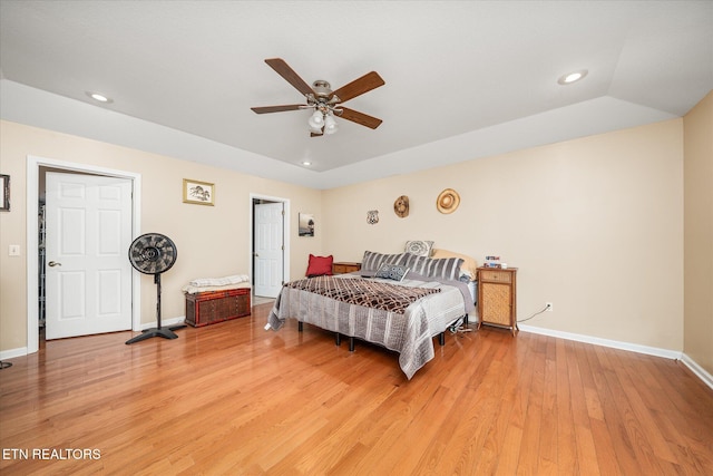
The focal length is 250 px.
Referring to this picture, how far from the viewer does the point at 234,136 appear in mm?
3244

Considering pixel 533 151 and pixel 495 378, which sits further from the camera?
pixel 533 151

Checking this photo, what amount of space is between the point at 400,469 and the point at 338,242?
4428mm

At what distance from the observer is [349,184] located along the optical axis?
534cm

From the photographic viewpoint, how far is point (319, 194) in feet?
19.1

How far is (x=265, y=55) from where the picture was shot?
1871 millimetres

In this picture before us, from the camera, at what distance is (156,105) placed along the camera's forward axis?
253 centimetres

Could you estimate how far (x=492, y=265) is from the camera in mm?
3375

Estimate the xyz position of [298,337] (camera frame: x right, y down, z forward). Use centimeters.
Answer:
(-71, 121, 309)

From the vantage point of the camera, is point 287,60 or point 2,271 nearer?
point 287,60

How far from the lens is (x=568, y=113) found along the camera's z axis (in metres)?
2.62

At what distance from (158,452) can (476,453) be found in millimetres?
1755

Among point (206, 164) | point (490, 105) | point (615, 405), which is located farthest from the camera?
point (206, 164)

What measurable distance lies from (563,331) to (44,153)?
242 inches

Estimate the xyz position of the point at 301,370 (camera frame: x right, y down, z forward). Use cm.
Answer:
(-50, 119, 229)

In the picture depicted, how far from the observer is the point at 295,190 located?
5.26 meters

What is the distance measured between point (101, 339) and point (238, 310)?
1508 mm

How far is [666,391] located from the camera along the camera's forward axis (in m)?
1.94

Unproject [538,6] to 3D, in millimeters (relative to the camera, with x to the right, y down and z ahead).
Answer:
(1050, -1336, 1464)

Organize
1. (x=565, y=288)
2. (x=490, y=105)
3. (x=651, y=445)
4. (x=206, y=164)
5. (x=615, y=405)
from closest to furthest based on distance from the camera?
1. (x=651, y=445)
2. (x=615, y=405)
3. (x=490, y=105)
4. (x=565, y=288)
5. (x=206, y=164)

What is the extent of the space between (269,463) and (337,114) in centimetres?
248

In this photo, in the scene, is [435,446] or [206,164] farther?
[206,164]

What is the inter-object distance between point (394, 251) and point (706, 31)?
372 centimetres
